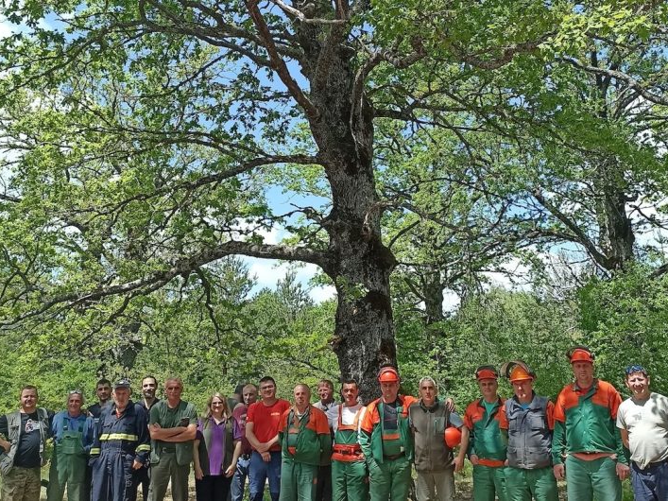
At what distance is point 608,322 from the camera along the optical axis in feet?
42.9

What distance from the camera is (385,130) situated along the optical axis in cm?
1598

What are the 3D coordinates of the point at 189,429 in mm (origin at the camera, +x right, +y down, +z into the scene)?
(-1660, 2059, 7586)

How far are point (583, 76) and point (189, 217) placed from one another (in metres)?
7.96

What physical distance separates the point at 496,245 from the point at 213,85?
594cm

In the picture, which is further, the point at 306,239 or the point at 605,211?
the point at 605,211

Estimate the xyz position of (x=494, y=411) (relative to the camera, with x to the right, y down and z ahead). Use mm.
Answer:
(1595, 1600, 6451)

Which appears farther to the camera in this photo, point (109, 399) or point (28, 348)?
point (28, 348)

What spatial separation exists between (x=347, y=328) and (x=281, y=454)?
6.06 ft

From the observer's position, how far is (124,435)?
7.55 meters

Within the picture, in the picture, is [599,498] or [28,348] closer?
[599,498]

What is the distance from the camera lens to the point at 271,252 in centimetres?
939

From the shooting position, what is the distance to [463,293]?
1538 centimetres

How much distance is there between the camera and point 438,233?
52.9ft

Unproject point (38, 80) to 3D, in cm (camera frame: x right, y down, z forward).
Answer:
(-398, -228, 896)

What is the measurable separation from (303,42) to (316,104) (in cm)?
108

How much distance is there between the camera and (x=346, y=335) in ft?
28.4

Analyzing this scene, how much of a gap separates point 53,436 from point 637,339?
10.2 meters

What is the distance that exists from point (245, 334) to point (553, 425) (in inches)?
225

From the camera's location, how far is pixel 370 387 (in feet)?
27.6

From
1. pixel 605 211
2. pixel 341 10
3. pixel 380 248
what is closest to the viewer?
pixel 341 10

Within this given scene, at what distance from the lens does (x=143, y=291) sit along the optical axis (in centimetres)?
970

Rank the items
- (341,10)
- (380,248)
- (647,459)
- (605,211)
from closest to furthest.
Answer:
(647,459) < (341,10) < (380,248) < (605,211)
